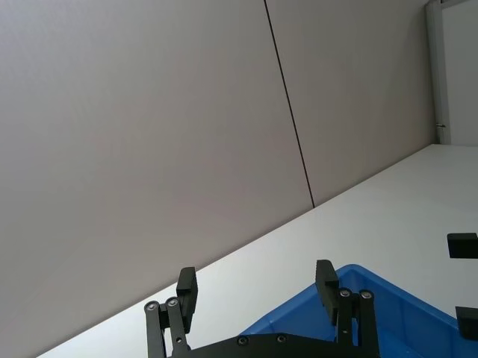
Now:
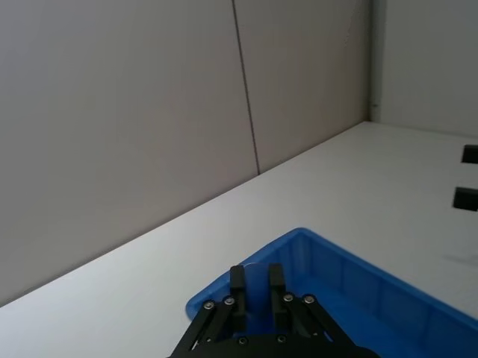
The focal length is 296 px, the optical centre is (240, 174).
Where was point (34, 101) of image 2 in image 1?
[101, 150]
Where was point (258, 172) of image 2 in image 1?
[313, 205]
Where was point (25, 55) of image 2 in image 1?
[94, 113]
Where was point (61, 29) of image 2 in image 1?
[122, 88]
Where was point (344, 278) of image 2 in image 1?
[406, 324]
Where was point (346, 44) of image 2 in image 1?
[399, 66]
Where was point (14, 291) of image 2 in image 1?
[83, 322]
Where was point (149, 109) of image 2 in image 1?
[198, 149]
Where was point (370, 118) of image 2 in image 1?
[438, 140]
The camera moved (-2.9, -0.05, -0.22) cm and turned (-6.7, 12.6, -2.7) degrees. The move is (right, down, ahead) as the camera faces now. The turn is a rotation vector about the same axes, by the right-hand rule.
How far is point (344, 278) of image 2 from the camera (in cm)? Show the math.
Same point in image 1: (406, 324)
Lens distortion: small
With the camera's turn undone = (406, 324) rotated by (6.7, -12.6, 2.7) degrees = (318, 277)
Parallax in x = 318 - 344 = -26 px
Pixels from centre = 318 - 240 = 78 px
Depth = (focal length * move right - pixels from centre * move ahead) / parallax = (296 * (-2.9) - 78 * (-0.22)) / (-26) = (-858.4 - (-17.16)) / (-26) = -841.24 / (-26) = 32.4 cm
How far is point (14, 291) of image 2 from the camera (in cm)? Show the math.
Same point in image 1: (83, 322)
Lens distortion: small
With the camera's turn undone = (83, 322) rotated by (6.7, -12.6, 2.7) degrees = (-8, 291)
Parallax in x = -8 - 14 = -22 px
Pixels from centre = -8 - 240 = -248 px
Depth = (focal length * move right - pixels from centre * move ahead) / parallax = (296 * (-2.9) - (-248) * (-0.22)) / (-22) = (-858.4 - 54.56) / (-22) = -912.96 / (-22) = 41.5 cm
